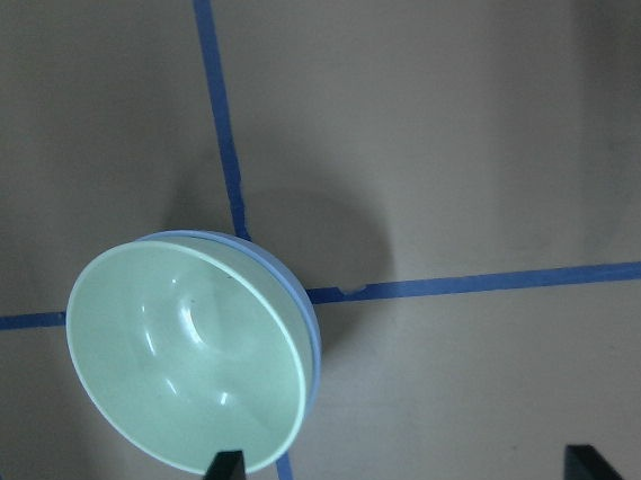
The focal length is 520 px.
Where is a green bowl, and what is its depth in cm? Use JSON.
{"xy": [188, 343], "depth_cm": 31.4}
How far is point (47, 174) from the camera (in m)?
0.323
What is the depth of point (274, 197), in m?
0.302
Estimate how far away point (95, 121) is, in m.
0.309
